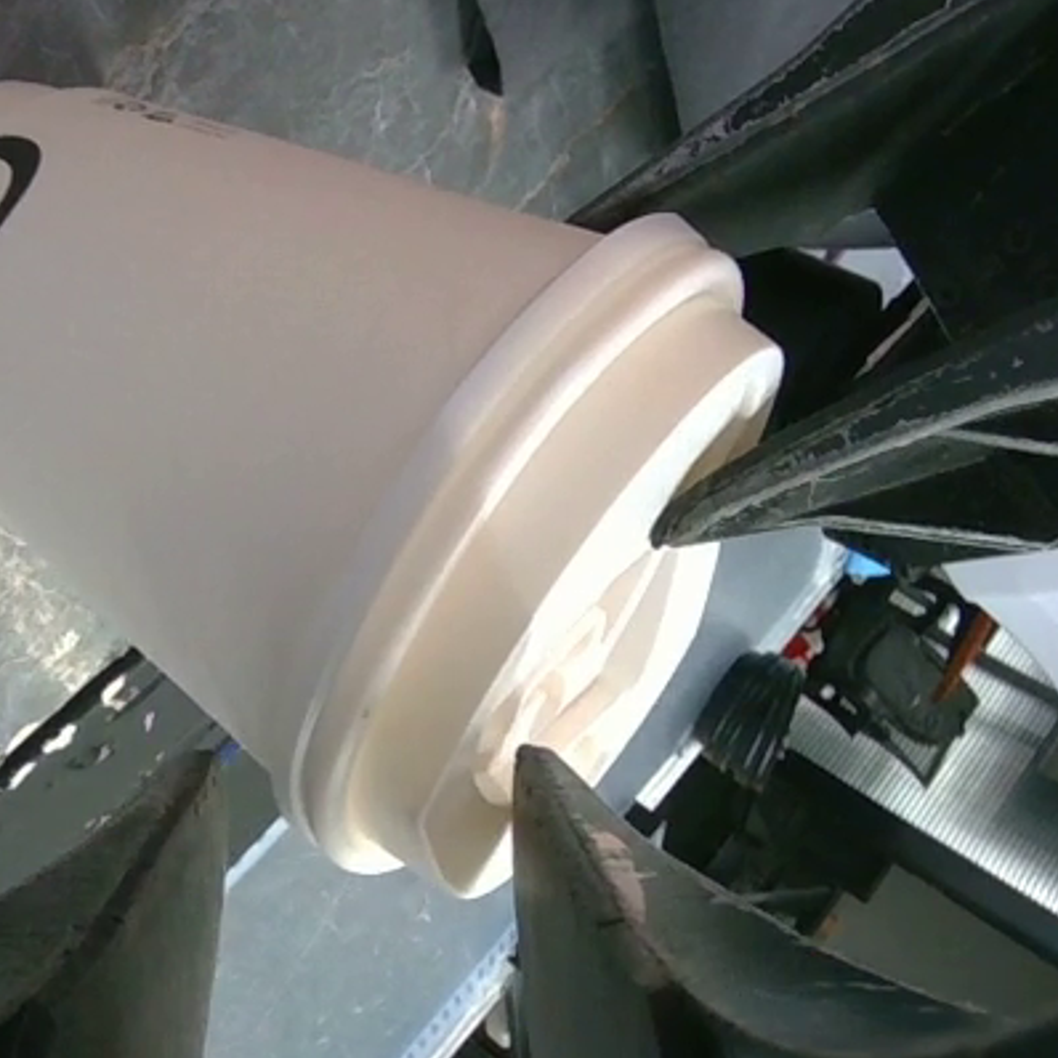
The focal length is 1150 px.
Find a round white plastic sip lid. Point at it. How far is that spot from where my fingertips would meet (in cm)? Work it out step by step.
Where the fingertips would meet: at (362, 765), depth ≈ 14.9 cm
Round white plastic sip lid: at (519, 641), depth ≈ 12.5 cm
Forward = object depth − fingertip depth = 12.5 − 14.9 = -2.4 cm
Right of the fingertips ≈ 1.7 cm
Down from the fingertips ≈ -1.6 cm
Straight-line distance = √(forward² + right² + down²) = √((-2.4)² + 1.7² + (-1.6)²) = 3.3 cm
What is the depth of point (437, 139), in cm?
26.4
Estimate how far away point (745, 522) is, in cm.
16.2
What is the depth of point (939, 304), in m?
0.187
